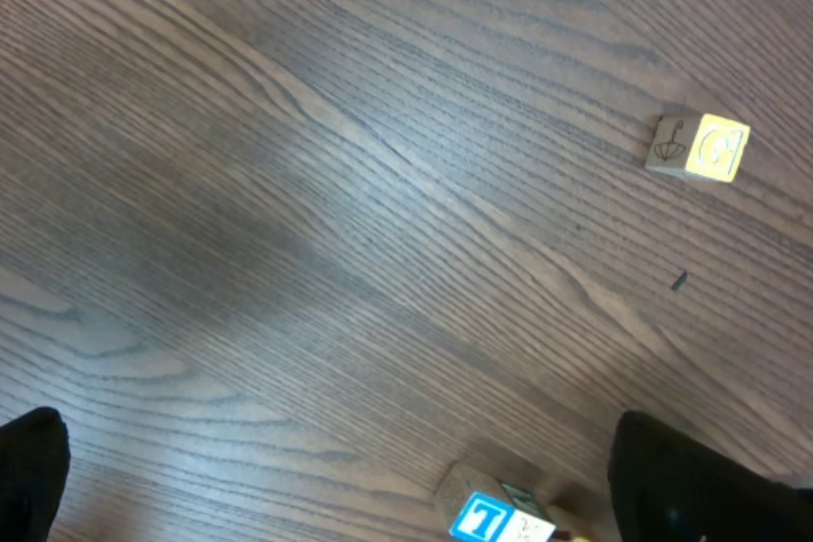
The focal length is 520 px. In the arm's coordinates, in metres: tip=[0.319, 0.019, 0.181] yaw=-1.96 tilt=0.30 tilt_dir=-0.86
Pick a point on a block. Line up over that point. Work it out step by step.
Block: at (695, 151)
Going straight down, the gripper lands at: (282, 251)
Gap right in the picture: about 0.212 m
Gap up in the picture: about 0.056 m
Picture right, in the arm's axes = (cos(yaw), sin(yaw)) = (cos(-1.96), sin(-1.96)) = (-0.379, -0.925)
Picture up, in the arm's axes = (-sin(yaw), cos(yaw)) = (0.925, -0.379)
Move = gap right * picture right + gap up * picture up = 0.212 * (-0.379, -0.925) + 0.056 * (0.925, -0.379) = (-0.029, -0.217) m
New position = tip + move = (0.319, 0.019) + (-0.029, -0.217) = (0.290, -0.198) m
Length of the move = sqrt((-0.029)^2 + (-0.217)^2) = 0.219 m
Lined up already (within 0.02 m)? 0.219 >= 0.02, so no
